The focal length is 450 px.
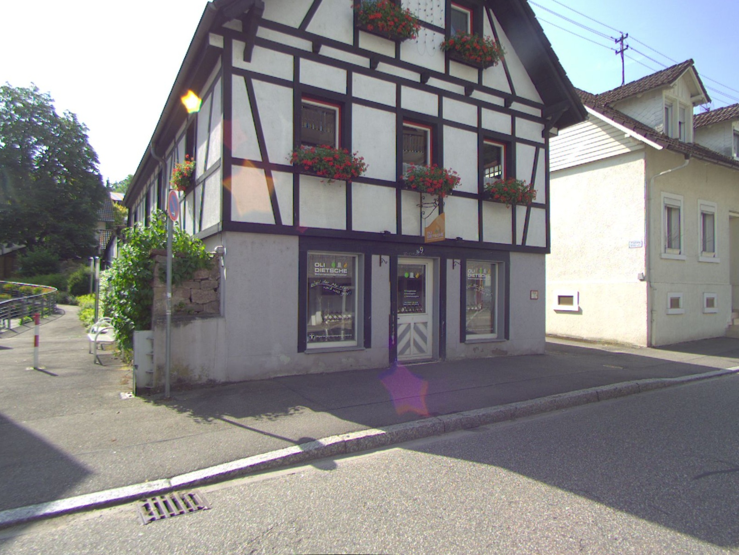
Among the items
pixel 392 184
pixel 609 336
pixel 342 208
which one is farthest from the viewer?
pixel 609 336

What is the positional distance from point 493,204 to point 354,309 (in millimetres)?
4044

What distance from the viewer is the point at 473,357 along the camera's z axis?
958 centimetres

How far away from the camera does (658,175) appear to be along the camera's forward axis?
13.4 m

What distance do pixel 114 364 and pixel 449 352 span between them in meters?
6.72

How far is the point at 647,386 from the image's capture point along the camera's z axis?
8.15 meters

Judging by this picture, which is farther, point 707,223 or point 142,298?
point 707,223

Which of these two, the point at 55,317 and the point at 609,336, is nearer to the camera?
the point at 609,336

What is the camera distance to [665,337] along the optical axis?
44.0ft

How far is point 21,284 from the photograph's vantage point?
25137 millimetres

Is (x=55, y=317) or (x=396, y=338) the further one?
(x=55, y=317)

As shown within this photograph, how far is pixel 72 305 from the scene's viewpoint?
76.3 ft

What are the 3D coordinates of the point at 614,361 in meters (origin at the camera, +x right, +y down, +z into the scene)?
(5.39, 1.78, 10.34)

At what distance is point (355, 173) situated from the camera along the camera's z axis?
8.00 metres

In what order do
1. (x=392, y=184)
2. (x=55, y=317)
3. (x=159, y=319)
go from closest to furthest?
(x=159, y=319)
(x=392, y=184)
(x=55, y=317)

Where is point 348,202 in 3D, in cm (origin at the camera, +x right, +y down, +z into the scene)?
(-38, -129, 813)

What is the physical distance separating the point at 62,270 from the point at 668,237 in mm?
32948

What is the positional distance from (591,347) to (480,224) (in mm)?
5004

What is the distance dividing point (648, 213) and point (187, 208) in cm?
1210

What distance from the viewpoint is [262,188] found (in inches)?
288

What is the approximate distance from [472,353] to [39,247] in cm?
3388

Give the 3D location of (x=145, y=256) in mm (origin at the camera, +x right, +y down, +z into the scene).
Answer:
(-3502, -315, 6918)

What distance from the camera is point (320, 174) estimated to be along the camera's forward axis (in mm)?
7805
